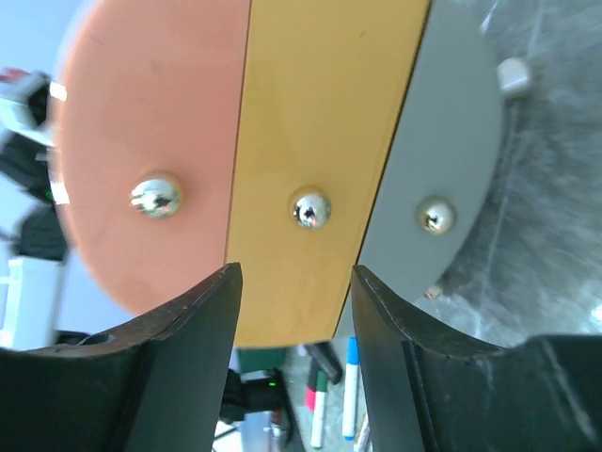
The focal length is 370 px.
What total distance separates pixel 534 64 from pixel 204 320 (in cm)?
23.9

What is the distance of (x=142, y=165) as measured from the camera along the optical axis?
0.171 meters

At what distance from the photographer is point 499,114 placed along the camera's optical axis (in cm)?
20.1

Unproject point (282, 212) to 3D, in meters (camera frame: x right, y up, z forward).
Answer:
(-0.014, 0.006, 0.199)

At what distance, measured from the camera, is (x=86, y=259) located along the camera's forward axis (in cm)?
18.9

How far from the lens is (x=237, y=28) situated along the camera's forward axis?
15.2 centimetres

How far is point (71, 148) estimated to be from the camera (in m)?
0.161

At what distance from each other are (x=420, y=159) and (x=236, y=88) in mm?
104

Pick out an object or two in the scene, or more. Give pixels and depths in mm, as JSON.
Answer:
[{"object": "yellow-orange", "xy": [320, 142], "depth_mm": 185}]

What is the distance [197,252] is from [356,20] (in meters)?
0.138

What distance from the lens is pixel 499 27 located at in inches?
9.72

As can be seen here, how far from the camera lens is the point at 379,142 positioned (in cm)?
19.2

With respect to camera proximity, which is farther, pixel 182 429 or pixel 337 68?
pixel 337 68

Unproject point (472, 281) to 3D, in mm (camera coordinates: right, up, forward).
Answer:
(118, -41, 265)

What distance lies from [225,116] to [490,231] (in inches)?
7.48

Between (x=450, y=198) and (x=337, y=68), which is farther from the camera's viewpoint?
(x=450, y=198)

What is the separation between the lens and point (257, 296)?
0.223 metres

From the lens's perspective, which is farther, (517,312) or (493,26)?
(493,26)
